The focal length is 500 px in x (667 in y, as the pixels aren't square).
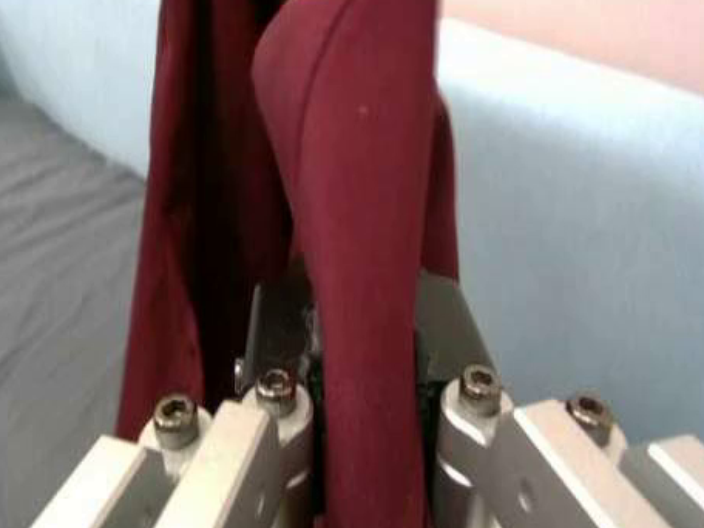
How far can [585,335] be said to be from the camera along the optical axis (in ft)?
2.242

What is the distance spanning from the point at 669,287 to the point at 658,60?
0.199 metres

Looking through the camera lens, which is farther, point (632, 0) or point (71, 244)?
point (71, 244)

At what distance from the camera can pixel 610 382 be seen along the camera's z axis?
686 mm

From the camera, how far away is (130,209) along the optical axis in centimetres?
98.7

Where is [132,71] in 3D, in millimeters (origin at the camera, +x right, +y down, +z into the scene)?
(-437, -287, 960)

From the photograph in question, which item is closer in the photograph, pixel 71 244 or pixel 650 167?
pixel 650 167

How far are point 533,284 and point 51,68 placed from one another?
1094mm

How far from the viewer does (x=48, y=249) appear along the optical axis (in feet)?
2.866

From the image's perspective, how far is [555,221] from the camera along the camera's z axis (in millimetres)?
649

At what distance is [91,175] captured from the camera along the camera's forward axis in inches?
41.10

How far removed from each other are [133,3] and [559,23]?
70.6 centimetres

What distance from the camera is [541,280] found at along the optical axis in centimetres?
68.7

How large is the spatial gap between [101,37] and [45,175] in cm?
25.7

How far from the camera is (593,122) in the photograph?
1.964ft

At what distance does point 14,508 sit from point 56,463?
62 millimetres

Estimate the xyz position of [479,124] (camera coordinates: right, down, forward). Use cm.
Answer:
(15.8, -13.2, 65.5)

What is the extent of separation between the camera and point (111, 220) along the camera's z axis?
0.957m

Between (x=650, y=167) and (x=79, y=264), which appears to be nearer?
(x=650, y=167)

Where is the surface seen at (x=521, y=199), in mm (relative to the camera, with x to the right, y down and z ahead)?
(211, -61, 661)
